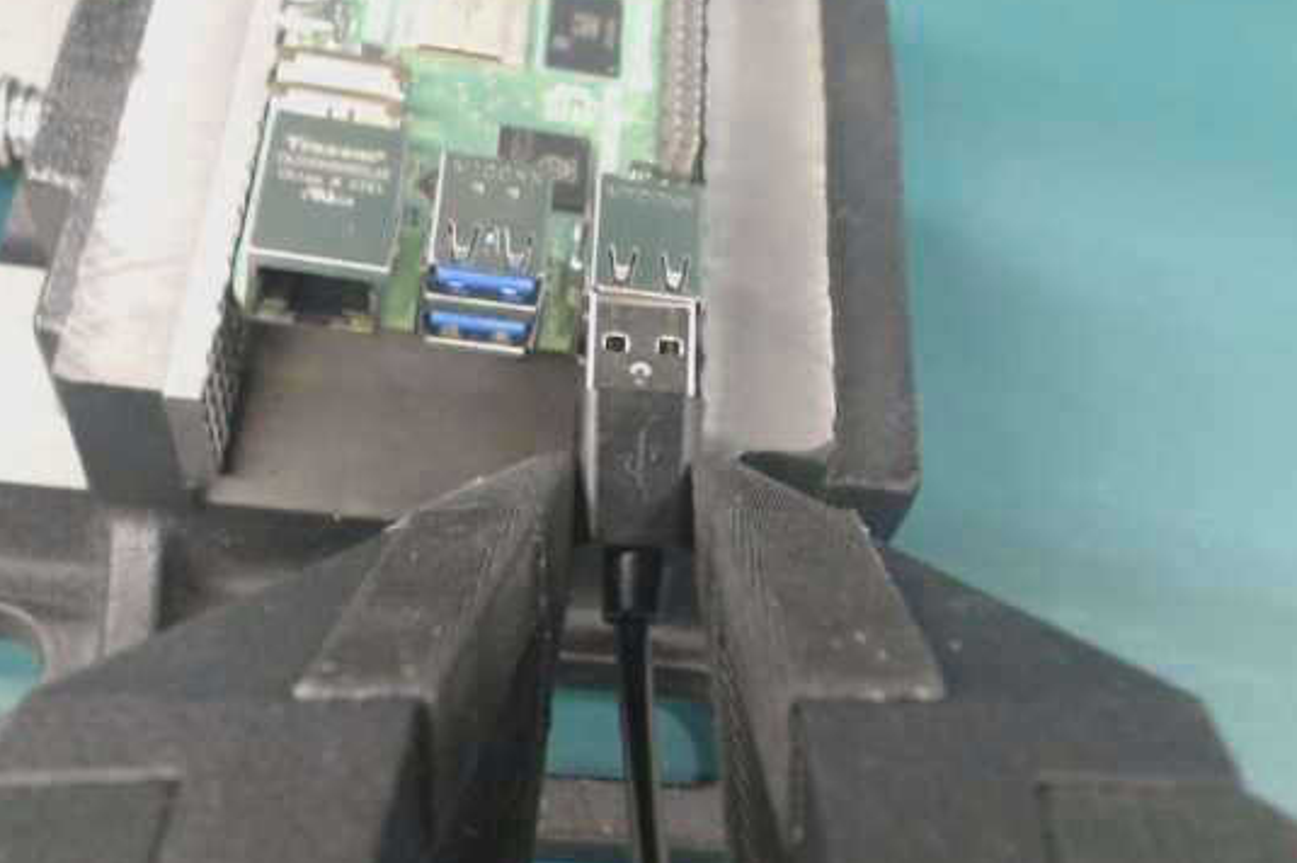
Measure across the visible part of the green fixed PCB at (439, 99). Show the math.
Real span ≈ 5.5 cm
Opposite edges: (275, 81), (696, 129)
Span in the image = √((696 - 275)² + (129 - 81)²) = 424 px
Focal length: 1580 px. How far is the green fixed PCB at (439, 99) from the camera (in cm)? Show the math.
Depth = focal length · real span / span in the image = 1580 · 5.5 / 424 = 20.5 cm
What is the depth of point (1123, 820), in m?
0.078
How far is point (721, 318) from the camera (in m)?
0.200
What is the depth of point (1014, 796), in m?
0.081
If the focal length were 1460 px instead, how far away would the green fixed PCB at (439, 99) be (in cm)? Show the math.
Depth = focal length · real span / span in the image = 1460 · 5.5 / 424 = 18.9 cm
